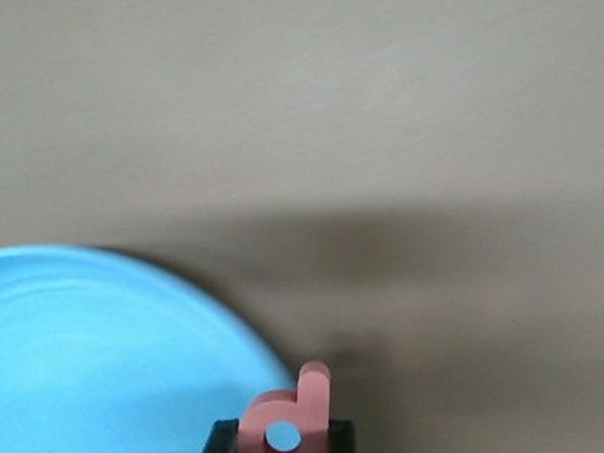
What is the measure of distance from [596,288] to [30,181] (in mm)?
224

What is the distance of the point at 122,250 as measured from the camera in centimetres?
22.2

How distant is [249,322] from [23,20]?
0.14 meters

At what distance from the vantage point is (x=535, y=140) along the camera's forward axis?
0.21m

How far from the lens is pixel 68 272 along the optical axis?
20.9cm

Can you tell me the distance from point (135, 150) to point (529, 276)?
0.16m

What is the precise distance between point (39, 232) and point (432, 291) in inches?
6.18

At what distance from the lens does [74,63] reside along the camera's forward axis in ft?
0.71

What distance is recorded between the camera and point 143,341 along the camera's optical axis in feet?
0.71

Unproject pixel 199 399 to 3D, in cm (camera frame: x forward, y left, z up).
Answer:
(21.8, 4.0, -6.8)

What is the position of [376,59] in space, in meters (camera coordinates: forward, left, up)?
(0.207, -0.027, 0.062)

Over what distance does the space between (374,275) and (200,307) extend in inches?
2.64

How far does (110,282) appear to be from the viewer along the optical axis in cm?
20.9

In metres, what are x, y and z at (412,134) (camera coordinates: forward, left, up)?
(0.209, -0.041, 0.034)

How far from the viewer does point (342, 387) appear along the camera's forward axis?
0.22m

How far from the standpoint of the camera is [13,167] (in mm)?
221

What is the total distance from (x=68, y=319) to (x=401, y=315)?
130mm

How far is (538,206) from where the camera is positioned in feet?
0.68
